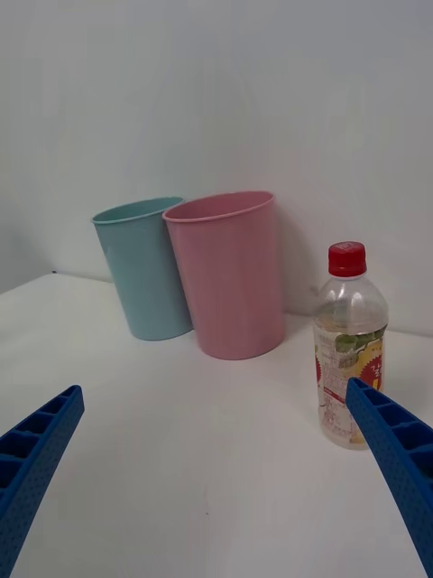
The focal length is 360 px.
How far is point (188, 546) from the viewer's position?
0.302 metres

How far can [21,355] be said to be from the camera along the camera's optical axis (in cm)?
67.1

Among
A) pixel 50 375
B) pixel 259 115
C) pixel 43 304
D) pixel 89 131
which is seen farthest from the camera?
pixel 43 304

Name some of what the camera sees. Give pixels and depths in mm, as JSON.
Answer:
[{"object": "bottle", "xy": [348, 348], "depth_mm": 312}]

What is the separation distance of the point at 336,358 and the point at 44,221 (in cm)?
95.0

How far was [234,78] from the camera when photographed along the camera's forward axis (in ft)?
1.685

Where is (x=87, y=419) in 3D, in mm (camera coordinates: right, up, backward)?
(-167, -171, -474)

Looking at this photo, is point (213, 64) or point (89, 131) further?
point (89, 131)

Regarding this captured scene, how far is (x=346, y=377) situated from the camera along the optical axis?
0.325 meters

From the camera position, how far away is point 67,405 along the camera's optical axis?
0.125 meters

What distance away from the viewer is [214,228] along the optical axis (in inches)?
17.46

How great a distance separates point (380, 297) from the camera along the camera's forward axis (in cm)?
31.4

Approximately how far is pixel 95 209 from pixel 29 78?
31.8 centimetres

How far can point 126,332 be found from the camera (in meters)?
0.677

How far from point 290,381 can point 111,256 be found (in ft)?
1.102

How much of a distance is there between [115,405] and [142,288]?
0.189m

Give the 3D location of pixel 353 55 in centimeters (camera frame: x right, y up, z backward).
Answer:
(16.8, 28.3, -42.0)

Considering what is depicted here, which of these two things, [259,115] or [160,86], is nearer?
[259,115]
